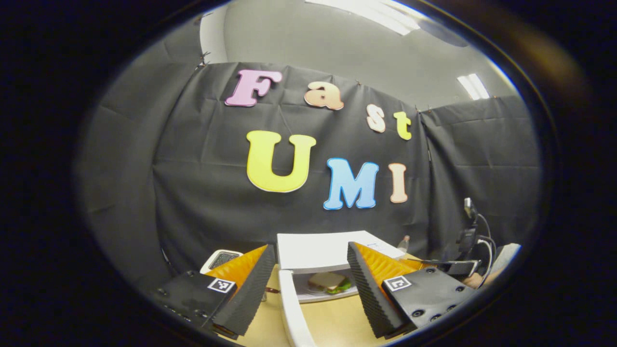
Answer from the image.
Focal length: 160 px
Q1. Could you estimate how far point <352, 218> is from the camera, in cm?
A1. roughly 86.7 cm

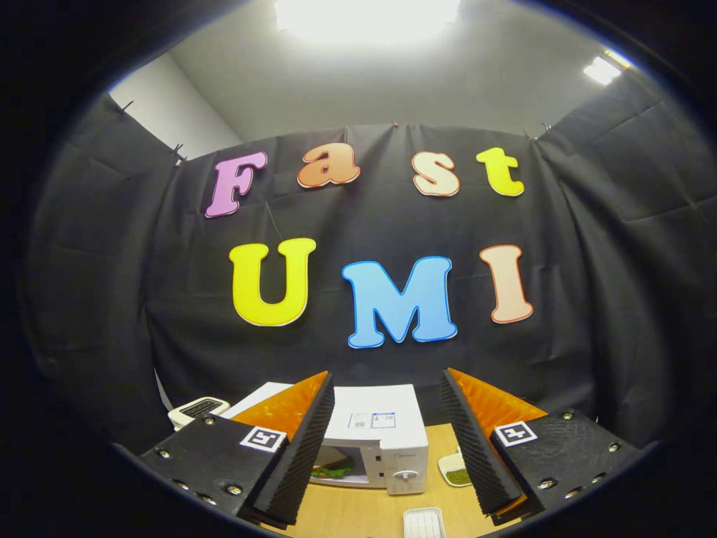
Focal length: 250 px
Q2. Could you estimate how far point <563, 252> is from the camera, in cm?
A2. roughly 63.9 cm

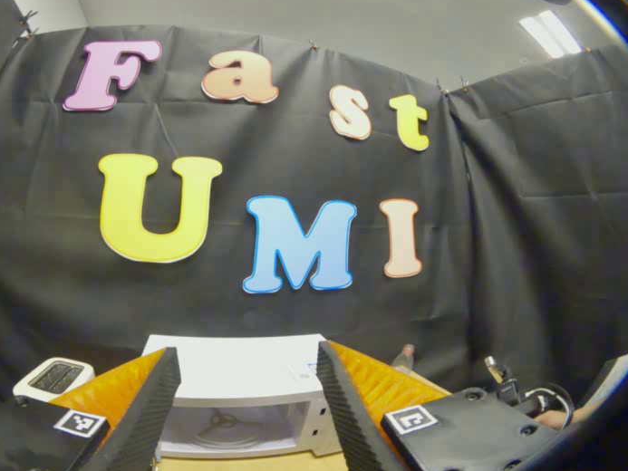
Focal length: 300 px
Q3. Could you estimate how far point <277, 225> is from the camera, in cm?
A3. roughly 85.9 cm

